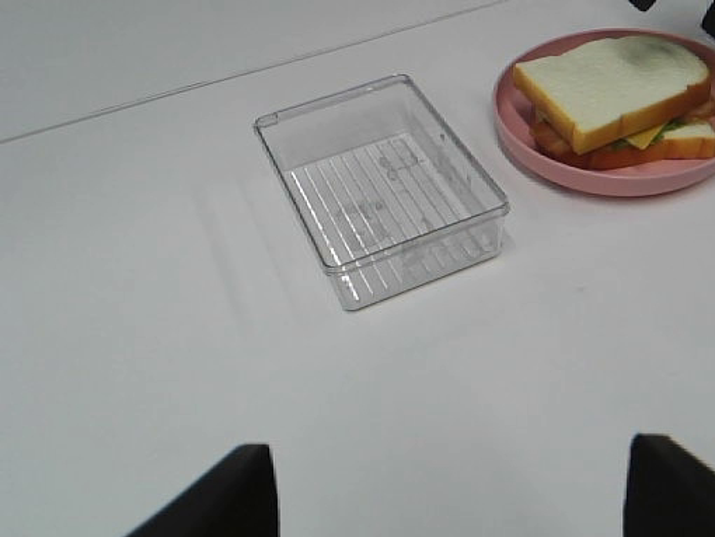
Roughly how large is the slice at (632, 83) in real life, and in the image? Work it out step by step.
Actual span ≈ 13.3 cm
Edges: (541, 110), (704, 63)
Span in pixels = sqrt((704 - 541)^2 + (110 - 63)^2) = 170 px
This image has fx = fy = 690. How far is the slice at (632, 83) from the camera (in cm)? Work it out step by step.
Depth = focal length * actual span / span in pixels = 690 * 13.3 / 170 = 54.0 cm
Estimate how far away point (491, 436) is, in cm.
40.5
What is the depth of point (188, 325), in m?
0.48
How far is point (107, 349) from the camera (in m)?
0.47
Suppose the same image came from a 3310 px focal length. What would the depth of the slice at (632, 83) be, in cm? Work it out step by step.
Depth = focal length * actual span / span in pixels = 3310 * 13.3 / 170 = 259.0 cm
